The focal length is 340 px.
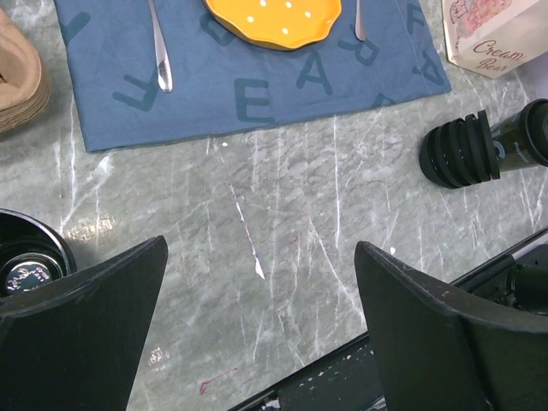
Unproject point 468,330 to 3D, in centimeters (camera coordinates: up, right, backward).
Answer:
(-2.3, 3.7, -6.3)

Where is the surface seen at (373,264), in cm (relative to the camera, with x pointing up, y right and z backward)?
(-2.1, 3.7, -12.3)

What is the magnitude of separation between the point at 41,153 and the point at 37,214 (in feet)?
0.183

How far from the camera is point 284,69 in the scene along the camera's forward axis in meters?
0.405

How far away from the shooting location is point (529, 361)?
0.167 ft

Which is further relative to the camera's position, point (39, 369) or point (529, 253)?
point (529, 253)

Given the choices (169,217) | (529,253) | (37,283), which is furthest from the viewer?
(529,253)

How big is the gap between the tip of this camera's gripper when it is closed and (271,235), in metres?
0.219

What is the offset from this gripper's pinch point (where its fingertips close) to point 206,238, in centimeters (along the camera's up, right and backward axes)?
(-1.4, -6.2, -19.3)

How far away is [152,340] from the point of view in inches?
12.17

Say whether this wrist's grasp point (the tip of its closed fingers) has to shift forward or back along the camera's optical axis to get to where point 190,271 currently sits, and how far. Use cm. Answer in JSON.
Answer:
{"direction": "forward", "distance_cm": 18.2}

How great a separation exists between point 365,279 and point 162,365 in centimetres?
25.2

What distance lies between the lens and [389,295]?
0.106m

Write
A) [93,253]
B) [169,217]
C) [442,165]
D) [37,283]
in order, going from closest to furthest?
[37,283], [93,253], [169,217], [442,165]

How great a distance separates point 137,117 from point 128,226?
0.353ft

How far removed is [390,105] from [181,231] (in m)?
0.327

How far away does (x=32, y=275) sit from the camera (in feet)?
0.881

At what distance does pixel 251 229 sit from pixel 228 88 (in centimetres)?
15.9

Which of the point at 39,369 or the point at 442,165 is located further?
the point at 442,165

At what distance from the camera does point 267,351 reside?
0.345 metres

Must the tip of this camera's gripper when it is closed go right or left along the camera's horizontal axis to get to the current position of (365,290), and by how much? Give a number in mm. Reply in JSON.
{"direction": "right", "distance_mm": 42}

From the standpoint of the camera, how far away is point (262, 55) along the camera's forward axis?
0.398m

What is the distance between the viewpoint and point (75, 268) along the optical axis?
0.211 metres

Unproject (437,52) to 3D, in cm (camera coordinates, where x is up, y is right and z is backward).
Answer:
(23.9, 25.3, -51.2)

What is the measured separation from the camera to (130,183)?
0.325 metres

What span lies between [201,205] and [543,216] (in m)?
0.555

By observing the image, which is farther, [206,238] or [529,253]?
[529,253]
